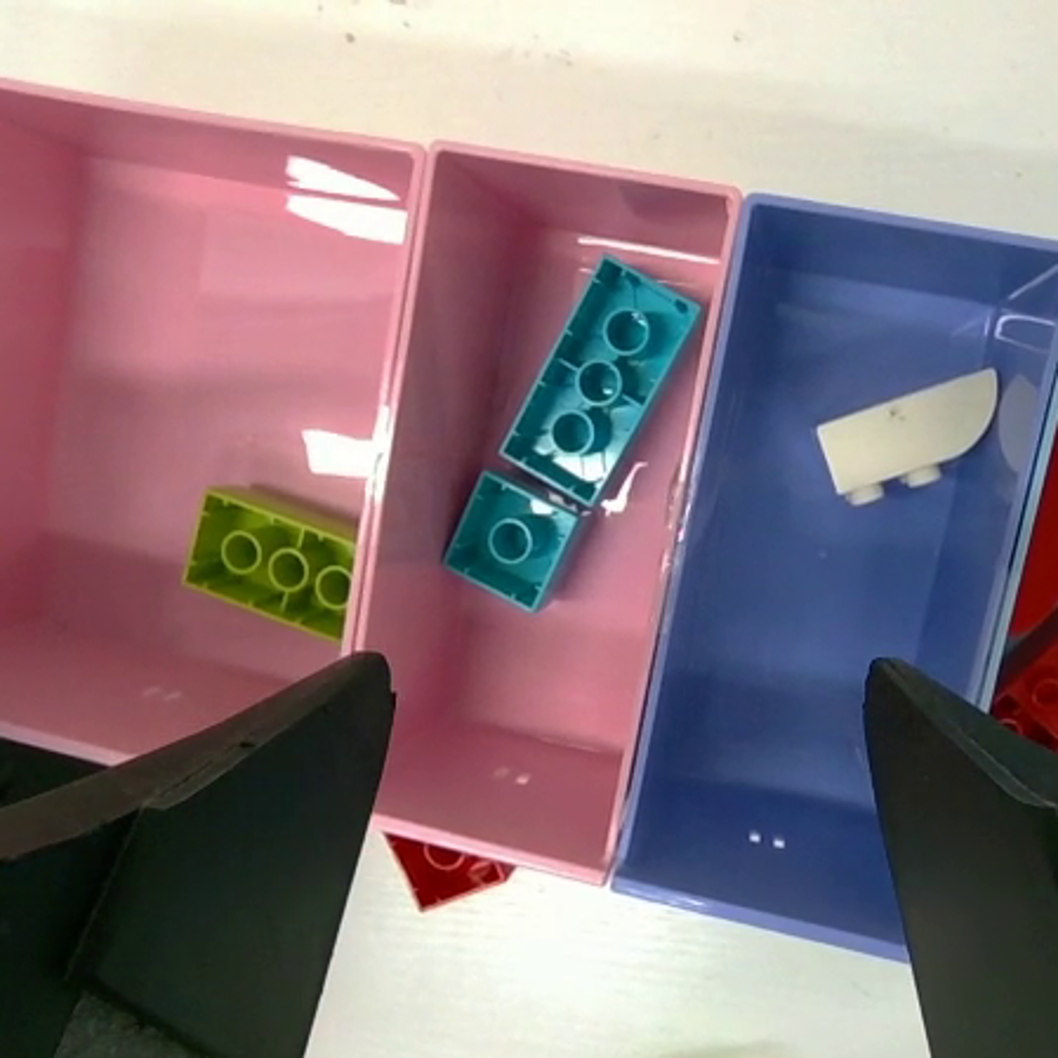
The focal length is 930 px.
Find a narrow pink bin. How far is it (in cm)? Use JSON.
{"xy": [521, 705], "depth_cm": 29.6}
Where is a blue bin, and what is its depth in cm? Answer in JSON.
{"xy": [856, 307], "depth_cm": 26.9}
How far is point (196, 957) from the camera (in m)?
0.089
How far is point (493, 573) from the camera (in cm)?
27.3
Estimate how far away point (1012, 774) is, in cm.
9.4
